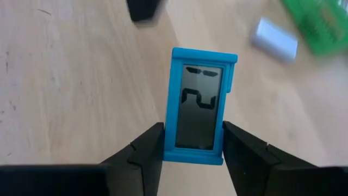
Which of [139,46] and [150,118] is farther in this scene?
[139,46]

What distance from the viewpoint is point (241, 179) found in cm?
7.8

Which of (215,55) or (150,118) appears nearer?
(215,55)

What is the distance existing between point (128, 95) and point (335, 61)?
0.318 m

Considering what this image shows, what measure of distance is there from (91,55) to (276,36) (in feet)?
0.747

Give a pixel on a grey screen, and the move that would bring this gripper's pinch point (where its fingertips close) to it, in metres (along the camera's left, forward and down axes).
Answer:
[198, 106], offset (-0.002, -0.013, -0.014)

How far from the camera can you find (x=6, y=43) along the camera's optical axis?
0.158 metres

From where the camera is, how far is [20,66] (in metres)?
0.155

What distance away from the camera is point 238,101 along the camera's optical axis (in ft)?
0.665

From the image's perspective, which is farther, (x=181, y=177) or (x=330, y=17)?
(x=330, y=17)

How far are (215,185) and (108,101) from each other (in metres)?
0.126

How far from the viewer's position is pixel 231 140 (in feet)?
0.283

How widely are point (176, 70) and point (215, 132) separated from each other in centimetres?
3.9

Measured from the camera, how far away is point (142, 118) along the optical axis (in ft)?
0.553

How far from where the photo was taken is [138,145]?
72 millimetres

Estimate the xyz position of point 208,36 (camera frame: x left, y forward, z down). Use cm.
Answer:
(-4.2, 22.3, -7.9)

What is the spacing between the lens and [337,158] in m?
0.211

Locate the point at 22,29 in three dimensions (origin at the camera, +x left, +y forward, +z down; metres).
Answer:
(0.145, 0.166, -0.066)
